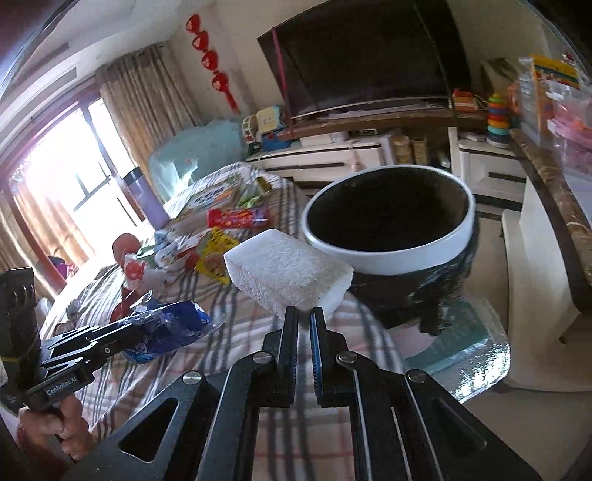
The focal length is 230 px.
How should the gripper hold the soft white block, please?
Please grip it gently by its sides so that it isn't squashed or torn.

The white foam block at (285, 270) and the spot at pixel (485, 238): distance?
948 millimetres

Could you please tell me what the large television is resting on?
The television is on top of a cabinet with a brown top.

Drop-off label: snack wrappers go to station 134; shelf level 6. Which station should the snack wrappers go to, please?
Station 134.

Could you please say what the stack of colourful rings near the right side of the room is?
A ring stacking toy.

